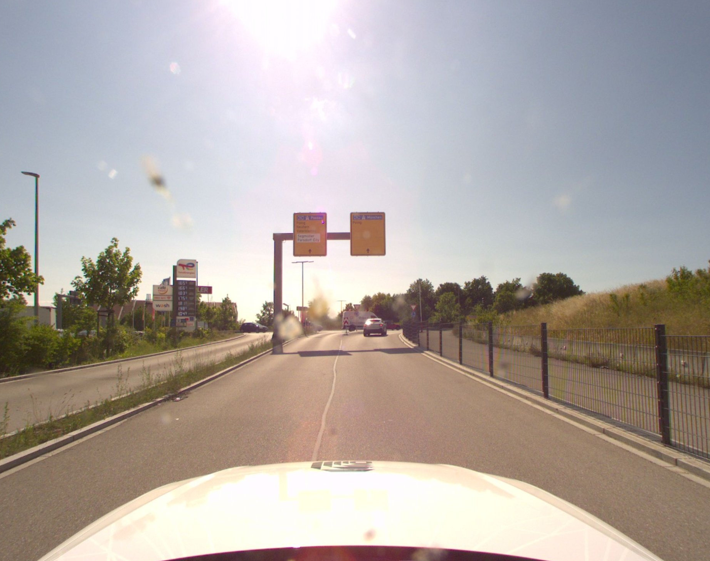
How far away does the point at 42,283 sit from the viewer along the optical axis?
1189cm

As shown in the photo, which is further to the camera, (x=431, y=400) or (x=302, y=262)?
(x=302, y=262)

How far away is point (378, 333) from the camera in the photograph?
32570mm

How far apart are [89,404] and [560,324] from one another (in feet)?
75.4

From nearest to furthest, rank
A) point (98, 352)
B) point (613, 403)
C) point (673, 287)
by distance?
point (613, 403), point (98, 352), point (673, 287)

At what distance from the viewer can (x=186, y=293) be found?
27.2 meters

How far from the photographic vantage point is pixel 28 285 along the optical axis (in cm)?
1115

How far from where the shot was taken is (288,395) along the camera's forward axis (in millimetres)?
7574

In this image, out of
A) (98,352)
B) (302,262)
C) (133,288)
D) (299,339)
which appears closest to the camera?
(98,352)

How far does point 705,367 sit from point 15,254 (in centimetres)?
1868

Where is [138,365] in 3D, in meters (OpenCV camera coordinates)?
(-7.95, 3.04, 12.99)

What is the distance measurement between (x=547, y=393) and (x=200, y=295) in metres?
31.9

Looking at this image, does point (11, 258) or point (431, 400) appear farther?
point (11, 258)

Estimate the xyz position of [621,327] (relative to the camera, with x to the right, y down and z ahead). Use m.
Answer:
(12.63, 2.27, 18.37)

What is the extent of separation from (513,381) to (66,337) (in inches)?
641

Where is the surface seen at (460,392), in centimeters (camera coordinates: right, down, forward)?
(215, 229, 765)

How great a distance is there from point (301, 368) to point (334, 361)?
1.98m

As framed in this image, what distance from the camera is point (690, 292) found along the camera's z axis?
55.6ft

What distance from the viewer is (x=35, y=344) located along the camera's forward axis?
10875 mm

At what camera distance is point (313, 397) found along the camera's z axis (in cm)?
733

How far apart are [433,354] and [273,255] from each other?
1482cm

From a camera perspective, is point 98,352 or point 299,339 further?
point 299,339

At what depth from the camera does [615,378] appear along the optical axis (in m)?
9.57
